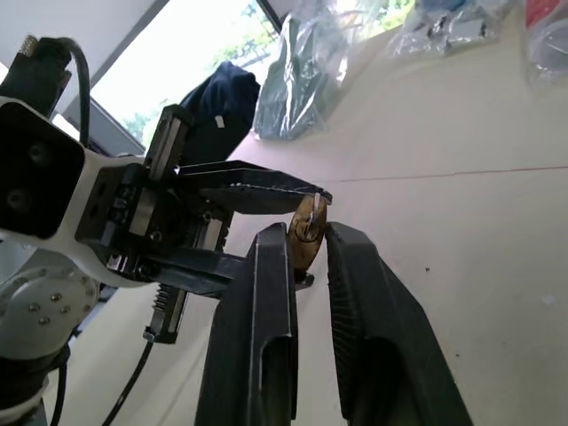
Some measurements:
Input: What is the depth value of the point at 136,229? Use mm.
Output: 145 millimetres
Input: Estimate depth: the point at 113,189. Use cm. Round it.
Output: 15 centimetres
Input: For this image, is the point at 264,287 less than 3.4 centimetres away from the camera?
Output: nope
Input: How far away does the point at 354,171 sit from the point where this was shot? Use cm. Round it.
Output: 37 centimetres
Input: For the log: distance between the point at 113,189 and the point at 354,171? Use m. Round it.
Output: 0.27 metres
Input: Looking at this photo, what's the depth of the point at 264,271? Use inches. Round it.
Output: 3 inches
